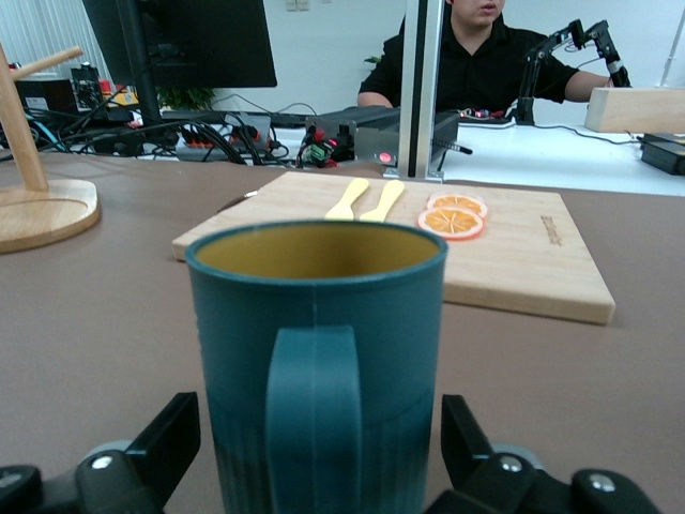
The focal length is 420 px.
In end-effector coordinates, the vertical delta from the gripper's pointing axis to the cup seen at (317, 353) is 5 cm up.
